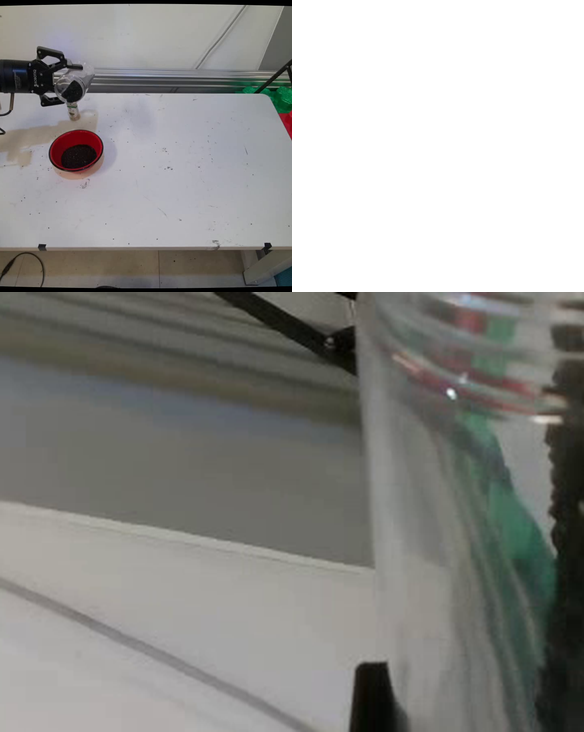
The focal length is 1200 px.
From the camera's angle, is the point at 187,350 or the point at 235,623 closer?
the point at 235,623

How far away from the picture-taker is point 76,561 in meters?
0.952

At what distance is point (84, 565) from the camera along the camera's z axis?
3.119ft

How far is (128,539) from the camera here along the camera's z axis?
99.4 centimetres

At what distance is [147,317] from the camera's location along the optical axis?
3.931 feet

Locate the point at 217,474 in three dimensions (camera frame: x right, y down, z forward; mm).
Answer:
(-69, -35, 1114)

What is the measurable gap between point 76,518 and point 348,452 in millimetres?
329

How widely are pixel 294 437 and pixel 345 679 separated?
350mm

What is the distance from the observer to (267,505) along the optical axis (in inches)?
43.14

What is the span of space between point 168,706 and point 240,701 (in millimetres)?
56

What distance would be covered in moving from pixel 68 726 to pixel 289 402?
0.527m

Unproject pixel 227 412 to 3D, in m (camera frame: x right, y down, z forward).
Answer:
(-0.065, -0.100, 1.209)

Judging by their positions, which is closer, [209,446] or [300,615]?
[300,615]

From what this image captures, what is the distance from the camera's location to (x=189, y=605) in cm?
94.7

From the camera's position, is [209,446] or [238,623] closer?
[238,623]

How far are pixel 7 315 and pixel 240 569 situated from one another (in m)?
0.377

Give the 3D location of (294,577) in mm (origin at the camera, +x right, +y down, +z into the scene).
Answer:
(2, 56, 1018)

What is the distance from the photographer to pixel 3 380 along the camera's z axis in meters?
1.130

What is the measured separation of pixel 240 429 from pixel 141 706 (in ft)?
1.343

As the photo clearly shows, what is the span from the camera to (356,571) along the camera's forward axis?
41.38 inches

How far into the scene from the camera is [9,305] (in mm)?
1179
